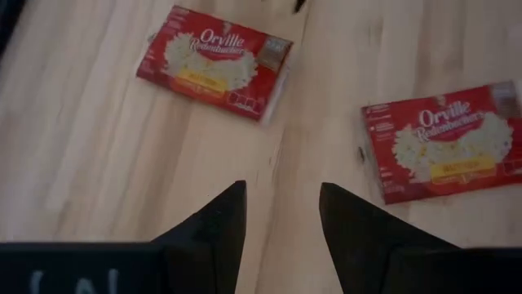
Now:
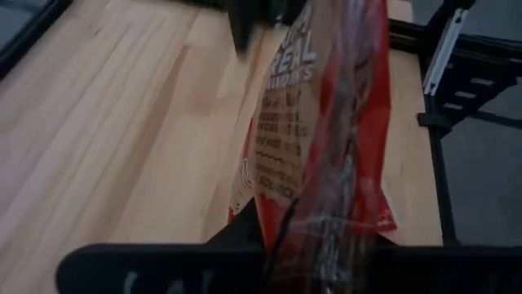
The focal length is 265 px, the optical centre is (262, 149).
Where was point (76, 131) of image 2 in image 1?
[105, 78]
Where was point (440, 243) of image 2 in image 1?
out of view
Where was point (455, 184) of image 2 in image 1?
out of view
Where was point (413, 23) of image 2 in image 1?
out of view
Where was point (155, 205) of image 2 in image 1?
[210, 161]
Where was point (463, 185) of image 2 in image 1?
out of view
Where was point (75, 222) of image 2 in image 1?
[125, 187]
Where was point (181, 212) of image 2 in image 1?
[242, 169]
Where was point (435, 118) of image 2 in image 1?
out of view
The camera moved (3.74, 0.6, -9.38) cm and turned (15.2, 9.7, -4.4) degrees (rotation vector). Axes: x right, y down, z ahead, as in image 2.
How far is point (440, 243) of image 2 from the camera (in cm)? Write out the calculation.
In image 1: out of view, so can't triangulate
Estimated depth ≈ 38.1 cm
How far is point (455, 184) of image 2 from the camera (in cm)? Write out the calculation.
In image 1: out of view, so can't triangulate
Estimated depth ≈ 145.1 cm
